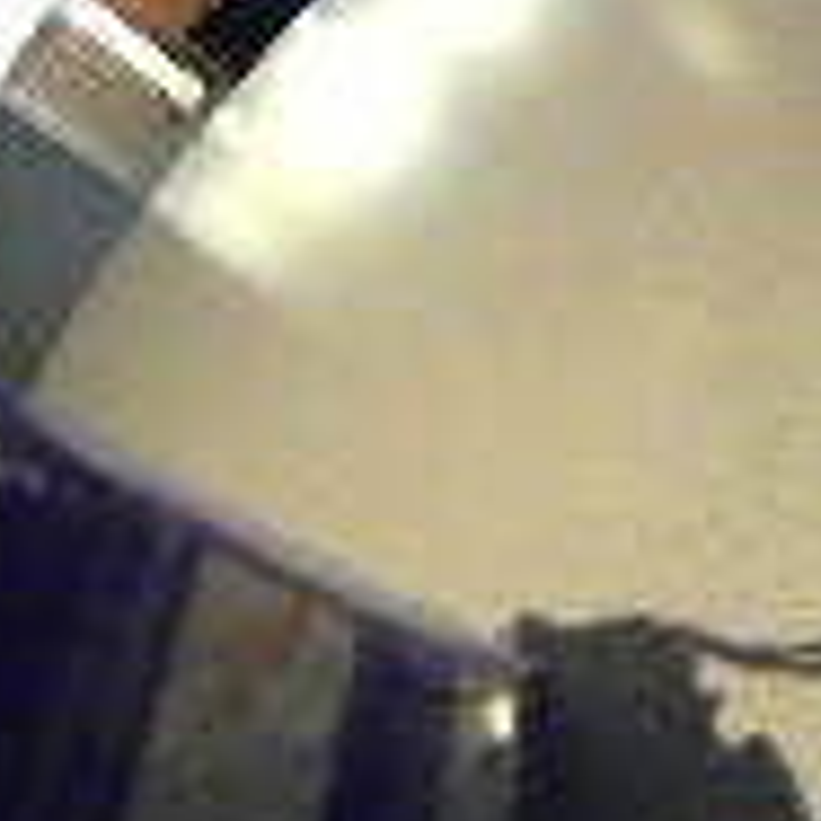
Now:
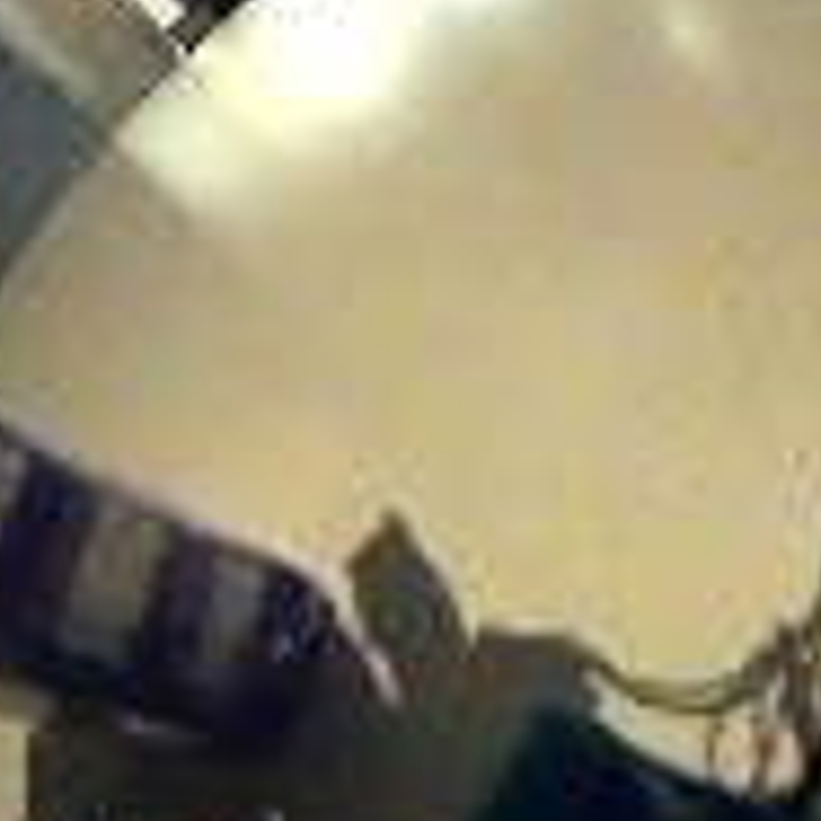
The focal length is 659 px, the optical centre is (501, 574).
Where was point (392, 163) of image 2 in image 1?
[489, 147]
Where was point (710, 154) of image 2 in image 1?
out of view
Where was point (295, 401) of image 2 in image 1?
[418, 441]
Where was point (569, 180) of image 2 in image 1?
[751, 122]
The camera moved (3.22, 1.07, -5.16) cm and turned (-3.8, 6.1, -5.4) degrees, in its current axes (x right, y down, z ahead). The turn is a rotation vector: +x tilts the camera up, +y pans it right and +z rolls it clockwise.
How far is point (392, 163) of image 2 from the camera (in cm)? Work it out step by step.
Match in image 1: (489, 147)
Lens distortion: too large to triangulate
Depth by eye ≈ 22.9 cm
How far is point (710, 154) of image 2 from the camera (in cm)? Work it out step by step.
Match in image 1: out of view, so can't triangulate
Depth by eye ≈ 15.1 cm
